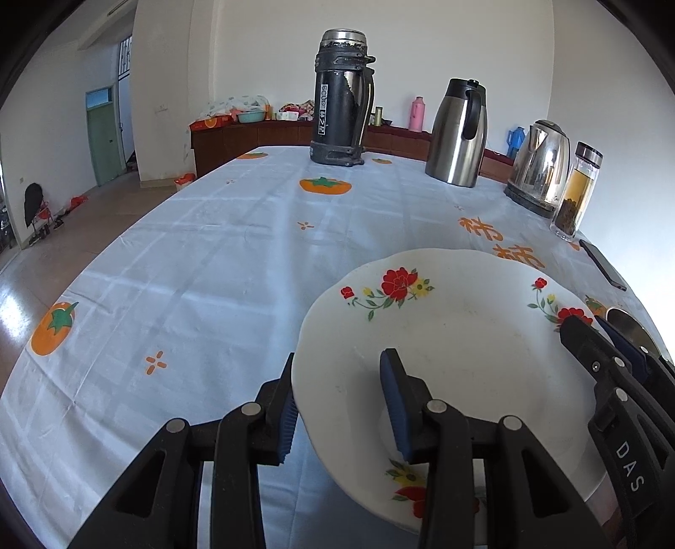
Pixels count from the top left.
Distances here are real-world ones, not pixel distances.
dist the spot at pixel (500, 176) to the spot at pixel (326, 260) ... 2349 millimetres
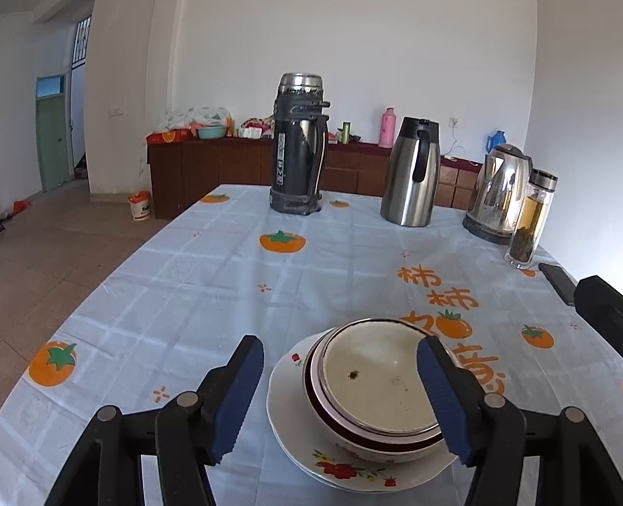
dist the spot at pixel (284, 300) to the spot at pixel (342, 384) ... 190 millimetres
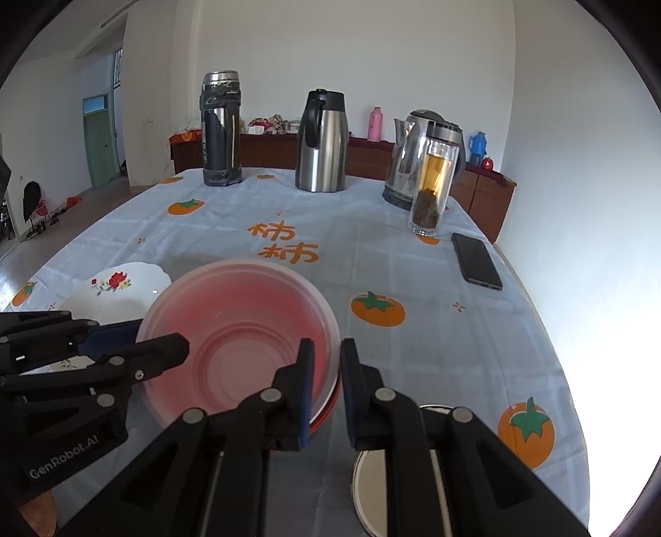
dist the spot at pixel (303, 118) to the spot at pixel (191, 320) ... 551 millimetres
